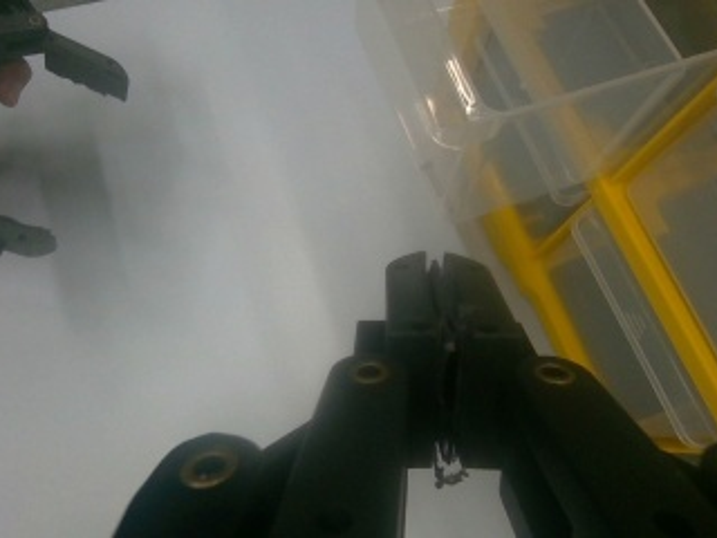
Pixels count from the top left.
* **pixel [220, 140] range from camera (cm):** 35.3
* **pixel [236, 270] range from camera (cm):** 32.1
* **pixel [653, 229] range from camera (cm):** 20.0
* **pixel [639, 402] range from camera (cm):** 24.3
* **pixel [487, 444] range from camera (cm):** 7.7
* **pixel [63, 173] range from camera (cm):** 34.1
